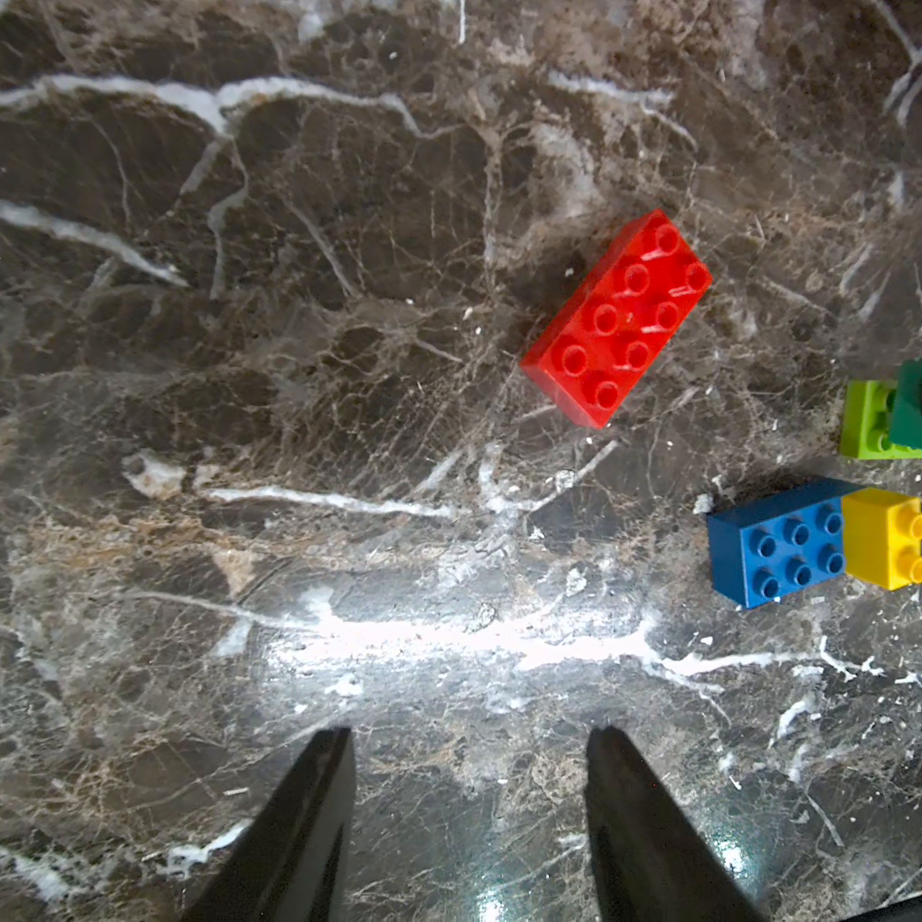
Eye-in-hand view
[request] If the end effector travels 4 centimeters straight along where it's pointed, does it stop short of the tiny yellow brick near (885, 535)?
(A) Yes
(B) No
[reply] (A) Yes
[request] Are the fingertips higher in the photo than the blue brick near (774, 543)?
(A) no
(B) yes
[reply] (A) no
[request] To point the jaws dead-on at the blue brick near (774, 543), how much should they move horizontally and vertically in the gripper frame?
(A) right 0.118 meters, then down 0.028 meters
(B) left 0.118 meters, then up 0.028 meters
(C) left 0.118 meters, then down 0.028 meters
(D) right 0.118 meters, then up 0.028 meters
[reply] (A) right 0.118 meters, then down 0.028 meters
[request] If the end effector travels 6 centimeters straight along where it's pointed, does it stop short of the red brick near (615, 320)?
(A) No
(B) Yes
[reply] (B) Yes
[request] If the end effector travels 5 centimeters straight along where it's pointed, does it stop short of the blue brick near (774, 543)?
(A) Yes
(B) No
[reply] (A) Yes
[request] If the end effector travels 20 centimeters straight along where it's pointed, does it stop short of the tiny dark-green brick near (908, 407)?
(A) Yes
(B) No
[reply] (B) No
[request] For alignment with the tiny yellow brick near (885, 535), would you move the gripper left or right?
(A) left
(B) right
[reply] (B) right
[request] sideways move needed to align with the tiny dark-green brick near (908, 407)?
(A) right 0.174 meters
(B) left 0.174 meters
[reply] (A) right 0.174 meters
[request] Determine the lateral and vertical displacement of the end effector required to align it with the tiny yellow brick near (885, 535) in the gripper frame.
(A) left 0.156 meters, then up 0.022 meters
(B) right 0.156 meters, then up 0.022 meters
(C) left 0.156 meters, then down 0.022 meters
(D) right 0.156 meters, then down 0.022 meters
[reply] (D) right 0.156 meters, then down 0.022 meters
